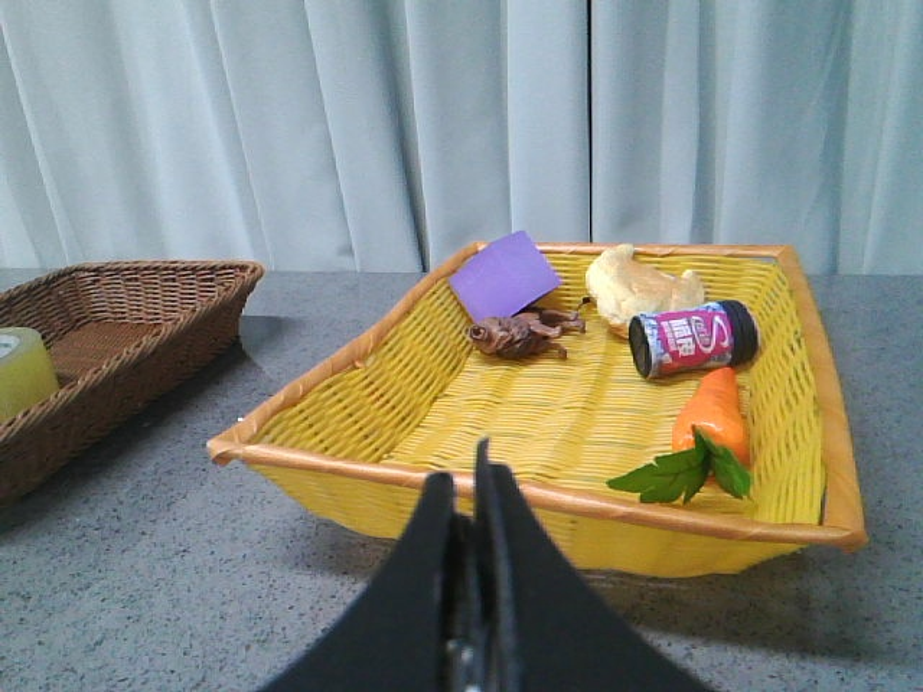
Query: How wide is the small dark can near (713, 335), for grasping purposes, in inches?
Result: 1.7 inches wide.
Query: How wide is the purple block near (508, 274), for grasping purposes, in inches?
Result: 3.1 inches wide.
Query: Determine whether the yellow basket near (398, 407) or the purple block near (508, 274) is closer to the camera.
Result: That's the yellow basket.
